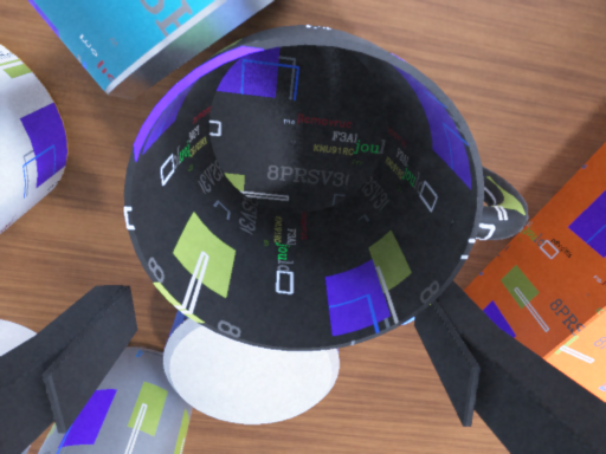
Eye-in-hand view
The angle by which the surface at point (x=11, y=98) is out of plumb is 0 deg.
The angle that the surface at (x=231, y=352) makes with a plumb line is 90 deg.
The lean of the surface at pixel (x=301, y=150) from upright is 90 deg.
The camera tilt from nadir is 31 deg.
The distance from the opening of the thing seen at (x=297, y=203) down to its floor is 76 mm.
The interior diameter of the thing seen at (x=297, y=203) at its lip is 84 mm.
